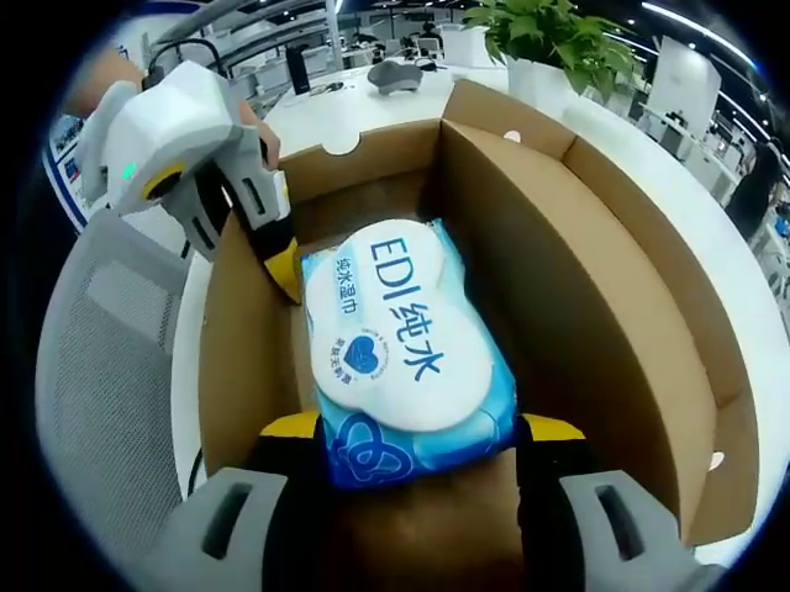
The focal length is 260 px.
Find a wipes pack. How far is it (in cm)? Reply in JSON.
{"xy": [412, 376], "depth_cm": 9.6}
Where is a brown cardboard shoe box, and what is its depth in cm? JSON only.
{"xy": [605, 315], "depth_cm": 7.6}
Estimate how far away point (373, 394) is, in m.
0.093
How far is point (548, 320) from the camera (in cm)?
11.0
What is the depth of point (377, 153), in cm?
16.3
